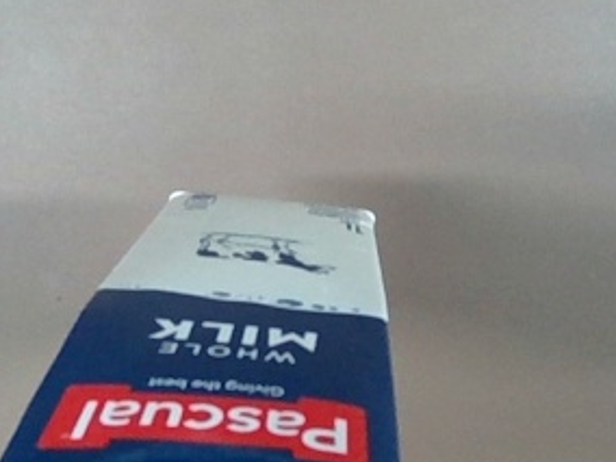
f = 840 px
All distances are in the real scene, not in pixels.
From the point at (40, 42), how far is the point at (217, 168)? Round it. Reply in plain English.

Estimated: 5 inches.

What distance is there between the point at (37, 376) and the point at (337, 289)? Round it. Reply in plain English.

14 inches

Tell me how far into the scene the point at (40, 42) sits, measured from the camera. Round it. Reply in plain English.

The point at (40, 42) sits about 19 inches away.

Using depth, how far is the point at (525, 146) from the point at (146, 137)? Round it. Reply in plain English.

9 inches or so.

